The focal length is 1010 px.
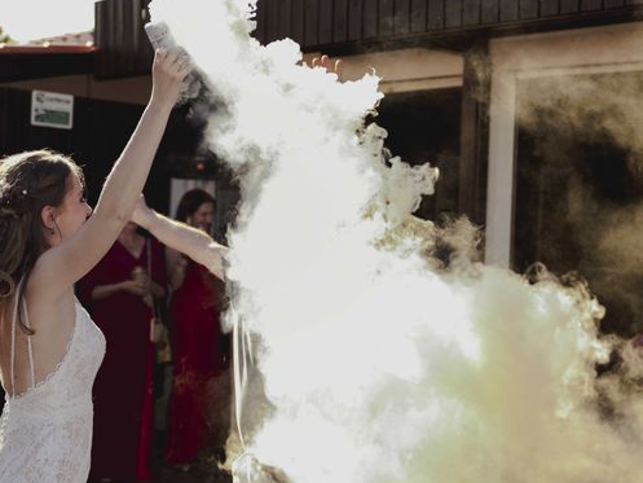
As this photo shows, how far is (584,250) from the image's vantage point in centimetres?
597

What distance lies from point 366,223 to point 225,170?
16.9 ft

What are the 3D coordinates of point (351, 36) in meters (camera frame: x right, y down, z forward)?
(0.18, -1.24, 6.08)

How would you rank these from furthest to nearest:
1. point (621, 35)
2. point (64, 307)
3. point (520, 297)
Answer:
point (621, 35) → point (520, 297) → point (64, 307)

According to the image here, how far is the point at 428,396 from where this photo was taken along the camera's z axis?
3311 millimetres

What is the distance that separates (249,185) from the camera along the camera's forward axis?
142 inches

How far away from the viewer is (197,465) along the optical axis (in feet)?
24.8

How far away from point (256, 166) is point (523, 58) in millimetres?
2958

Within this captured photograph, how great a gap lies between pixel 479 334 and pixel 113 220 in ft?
4.58

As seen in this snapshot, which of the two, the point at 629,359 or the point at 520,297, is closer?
the point at 520,297

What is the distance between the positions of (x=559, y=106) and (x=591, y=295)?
1127 millimetres

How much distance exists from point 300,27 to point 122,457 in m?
3.28

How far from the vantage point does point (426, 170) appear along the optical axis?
3.81 metres

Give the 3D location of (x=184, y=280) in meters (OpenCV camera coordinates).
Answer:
(-1.04, 0.29, 7.61)

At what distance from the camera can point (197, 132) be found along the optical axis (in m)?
8.78

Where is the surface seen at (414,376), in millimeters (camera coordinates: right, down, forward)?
(303, 437, 3277)

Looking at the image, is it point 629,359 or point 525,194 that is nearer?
point 629,359

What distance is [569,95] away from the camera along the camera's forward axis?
5907 millimetres

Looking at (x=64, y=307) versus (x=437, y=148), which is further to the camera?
(x=437, y=148)

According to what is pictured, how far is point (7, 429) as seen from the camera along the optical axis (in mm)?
3121

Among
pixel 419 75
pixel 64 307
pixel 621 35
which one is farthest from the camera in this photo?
pixel 419 75

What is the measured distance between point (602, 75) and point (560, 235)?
99cm

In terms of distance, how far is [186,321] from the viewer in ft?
24.5
